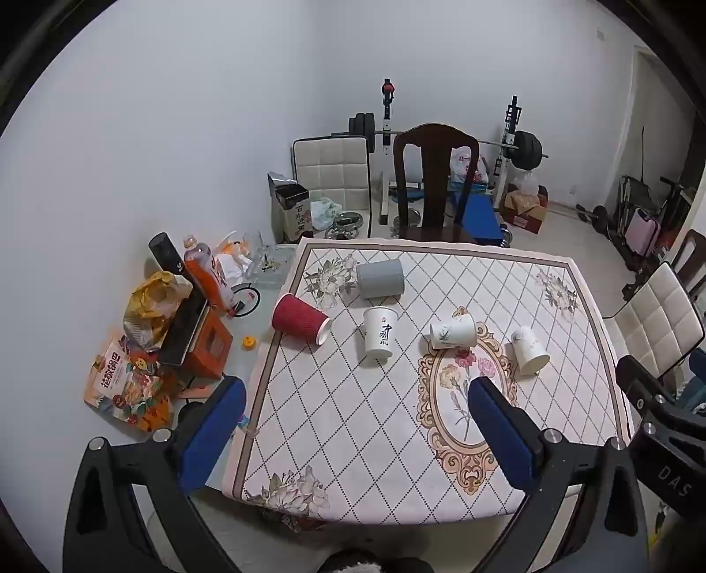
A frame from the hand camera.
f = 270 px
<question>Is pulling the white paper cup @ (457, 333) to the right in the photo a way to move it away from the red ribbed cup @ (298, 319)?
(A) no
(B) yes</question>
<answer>(B) yes</answer>
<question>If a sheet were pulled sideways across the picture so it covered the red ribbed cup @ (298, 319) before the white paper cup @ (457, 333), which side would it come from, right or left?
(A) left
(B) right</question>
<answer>(A) left</answer>
